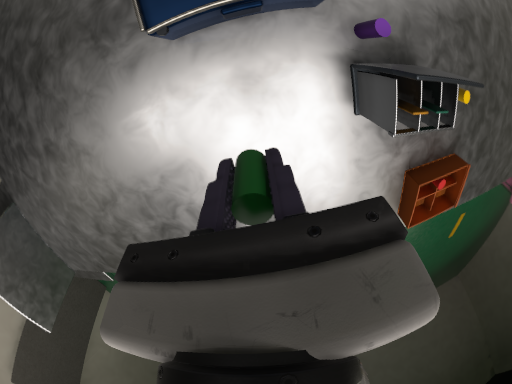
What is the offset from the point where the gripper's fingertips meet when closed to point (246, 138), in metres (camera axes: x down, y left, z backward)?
(-0.058, 0.010, -0.132)

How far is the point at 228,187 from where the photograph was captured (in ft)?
0.388

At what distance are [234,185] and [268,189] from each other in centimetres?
2.2

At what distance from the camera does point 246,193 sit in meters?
0.104

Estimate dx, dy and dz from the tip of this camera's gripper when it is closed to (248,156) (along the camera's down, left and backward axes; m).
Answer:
(-0.004, 0.002, 0.014)

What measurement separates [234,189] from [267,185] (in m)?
0.020

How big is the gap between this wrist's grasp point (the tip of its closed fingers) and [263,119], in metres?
0.142

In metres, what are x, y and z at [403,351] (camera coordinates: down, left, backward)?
(4.516, -4.176, -3.068)

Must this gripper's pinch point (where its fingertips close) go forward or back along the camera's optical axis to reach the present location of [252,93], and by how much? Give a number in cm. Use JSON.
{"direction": "forward", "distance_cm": 9.2}

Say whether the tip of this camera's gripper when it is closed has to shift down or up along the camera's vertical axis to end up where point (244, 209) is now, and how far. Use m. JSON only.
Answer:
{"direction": "down", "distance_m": 0.032}

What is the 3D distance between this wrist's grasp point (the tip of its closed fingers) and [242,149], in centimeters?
15.0

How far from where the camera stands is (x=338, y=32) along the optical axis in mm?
186

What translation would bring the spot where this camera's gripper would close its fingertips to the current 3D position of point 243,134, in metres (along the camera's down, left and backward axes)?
(-0.063, 0.015, -0.128)

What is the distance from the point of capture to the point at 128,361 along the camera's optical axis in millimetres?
2392

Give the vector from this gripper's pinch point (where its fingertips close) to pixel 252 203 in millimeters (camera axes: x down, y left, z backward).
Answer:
(28, -2, 43)

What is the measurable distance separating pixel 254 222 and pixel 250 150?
2.24 inches

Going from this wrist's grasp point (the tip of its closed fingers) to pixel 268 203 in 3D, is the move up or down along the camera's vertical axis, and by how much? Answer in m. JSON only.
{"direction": "down", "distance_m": 0.028}

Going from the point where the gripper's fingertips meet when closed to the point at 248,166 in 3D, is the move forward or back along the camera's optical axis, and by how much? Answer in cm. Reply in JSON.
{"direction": "back", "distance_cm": 2.5}

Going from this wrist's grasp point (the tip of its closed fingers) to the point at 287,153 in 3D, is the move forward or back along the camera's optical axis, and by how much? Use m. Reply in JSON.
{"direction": "forward", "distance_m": 0.149}

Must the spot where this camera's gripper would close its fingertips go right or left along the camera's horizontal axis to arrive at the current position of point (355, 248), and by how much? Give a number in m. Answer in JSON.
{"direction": "right", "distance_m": 0.033}
